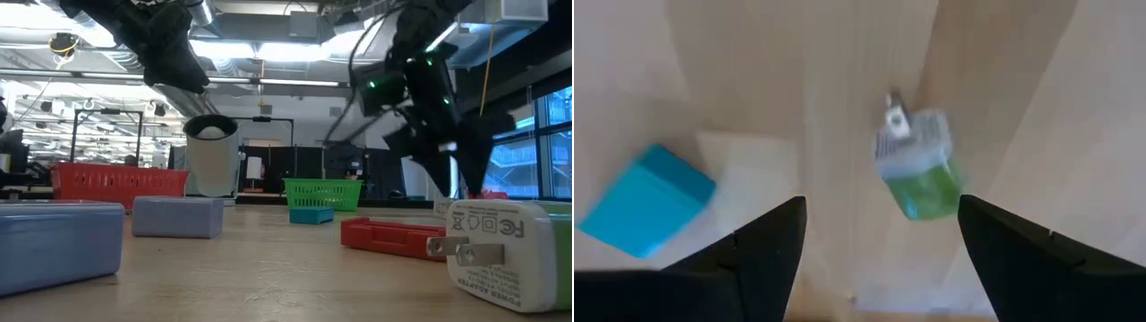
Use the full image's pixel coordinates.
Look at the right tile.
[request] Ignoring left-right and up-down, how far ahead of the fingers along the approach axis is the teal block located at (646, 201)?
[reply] 2cm.
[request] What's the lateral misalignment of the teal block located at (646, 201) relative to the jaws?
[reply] Left: 11cm.
